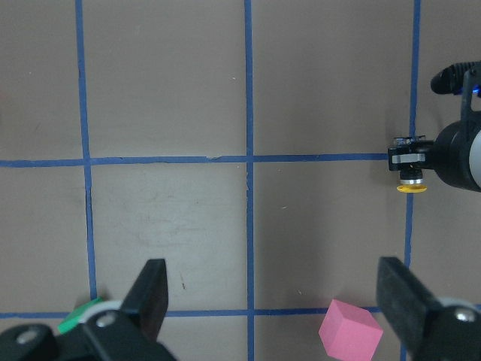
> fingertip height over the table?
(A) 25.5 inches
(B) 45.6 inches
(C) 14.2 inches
C
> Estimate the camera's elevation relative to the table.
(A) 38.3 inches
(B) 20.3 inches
B
